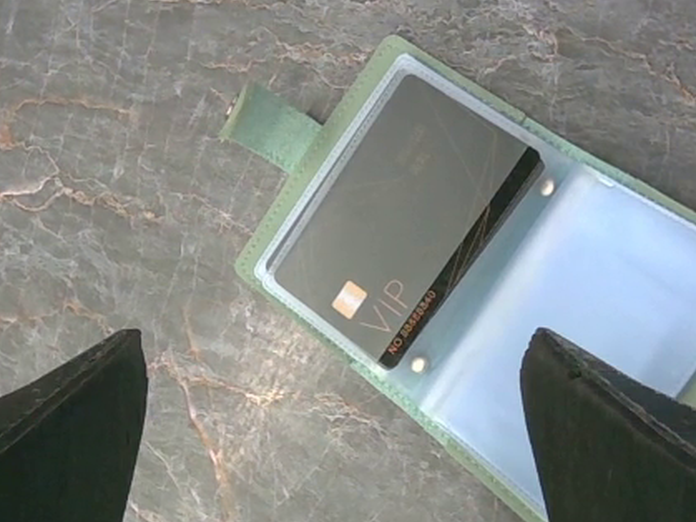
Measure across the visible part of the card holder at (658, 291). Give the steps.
Real size ≈ 10.1 cm
Edge pixels: (374, 384), (575, 148)
Size in the image = √((575 − 374)² + (384 − 148)²) = 310 px
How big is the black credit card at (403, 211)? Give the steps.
Real size ≈ 8.4 cm
Edge pixels: (326, 318), (476, 113)
Size in the image = √((476 − 326)² + (318 − 113)²) = 254 px
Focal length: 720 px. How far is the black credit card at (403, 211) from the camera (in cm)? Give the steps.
Depth = focal length × real size / size in the image = 720 × 8.4 / 254 = 23.8 cm
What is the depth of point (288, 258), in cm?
25.2
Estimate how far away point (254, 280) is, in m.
0.265
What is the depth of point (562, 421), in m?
0.122
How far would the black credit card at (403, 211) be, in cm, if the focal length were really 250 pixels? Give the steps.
Depth = focal length × real size / size in the image = 250 × 8.4 / 254 = 8.3 cm
